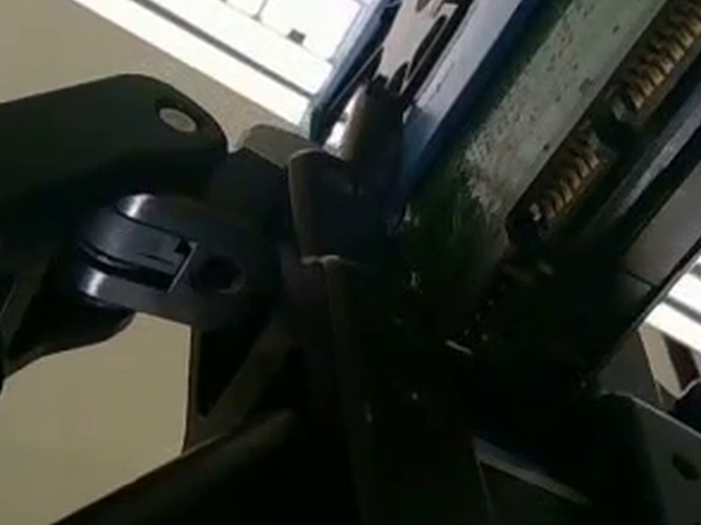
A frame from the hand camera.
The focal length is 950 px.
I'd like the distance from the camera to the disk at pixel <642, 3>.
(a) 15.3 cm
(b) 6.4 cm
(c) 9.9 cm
(c) 9.9 cm
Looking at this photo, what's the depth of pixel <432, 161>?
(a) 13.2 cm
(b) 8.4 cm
(a) 13.2 cm
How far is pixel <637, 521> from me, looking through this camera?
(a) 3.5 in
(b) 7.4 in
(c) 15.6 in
(a) 3.5 in
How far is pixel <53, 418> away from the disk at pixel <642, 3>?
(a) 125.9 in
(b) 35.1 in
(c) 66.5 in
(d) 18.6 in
(c) 66.5 in
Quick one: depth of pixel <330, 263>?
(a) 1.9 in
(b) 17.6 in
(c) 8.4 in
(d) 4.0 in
(d) 4.0 in
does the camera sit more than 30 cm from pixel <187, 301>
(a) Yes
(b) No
(b) No
